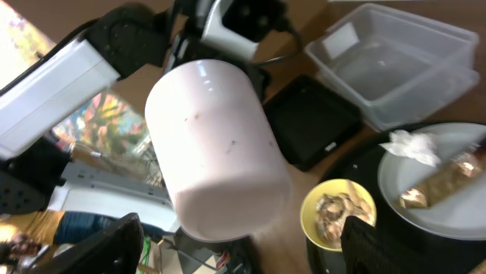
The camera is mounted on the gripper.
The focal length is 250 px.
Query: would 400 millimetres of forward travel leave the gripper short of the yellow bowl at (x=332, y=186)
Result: no
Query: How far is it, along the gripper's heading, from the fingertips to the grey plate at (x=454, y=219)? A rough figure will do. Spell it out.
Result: one hundred eighty-eight millimetres
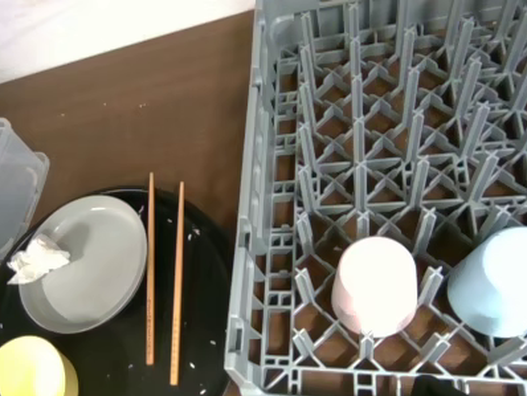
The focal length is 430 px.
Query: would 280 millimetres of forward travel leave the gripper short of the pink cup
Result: no
